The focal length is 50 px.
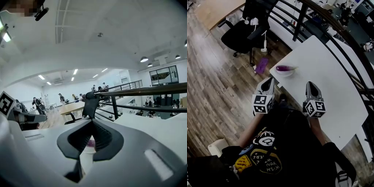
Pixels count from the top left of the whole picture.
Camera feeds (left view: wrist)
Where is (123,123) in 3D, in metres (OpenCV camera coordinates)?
(0.279, 0.280, 0.430)

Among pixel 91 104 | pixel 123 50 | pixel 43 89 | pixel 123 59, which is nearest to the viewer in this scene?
pixel 91 104

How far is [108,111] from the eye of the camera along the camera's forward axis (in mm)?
1104

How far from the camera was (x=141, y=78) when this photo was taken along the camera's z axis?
499.1 cm

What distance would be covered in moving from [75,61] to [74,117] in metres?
2.121

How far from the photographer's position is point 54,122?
2272mm

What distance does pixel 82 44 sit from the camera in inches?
83.25

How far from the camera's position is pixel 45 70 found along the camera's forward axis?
1502 millimetres

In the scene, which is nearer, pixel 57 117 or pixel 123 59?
pixel 57 117

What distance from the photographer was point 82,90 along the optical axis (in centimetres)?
665.3

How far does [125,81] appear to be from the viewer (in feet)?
16.453

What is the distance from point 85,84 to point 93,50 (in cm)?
463.2

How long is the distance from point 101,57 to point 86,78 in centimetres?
423.0

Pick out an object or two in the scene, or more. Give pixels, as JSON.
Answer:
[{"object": "purple eggplant", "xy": [91, 143]}]

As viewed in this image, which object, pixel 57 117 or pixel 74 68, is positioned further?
pixel 57 117

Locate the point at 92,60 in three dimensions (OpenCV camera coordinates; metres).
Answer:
(-0.027, -1.651, 2.463)

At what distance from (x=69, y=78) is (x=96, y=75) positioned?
10.358ft

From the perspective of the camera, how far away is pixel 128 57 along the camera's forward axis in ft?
11.811
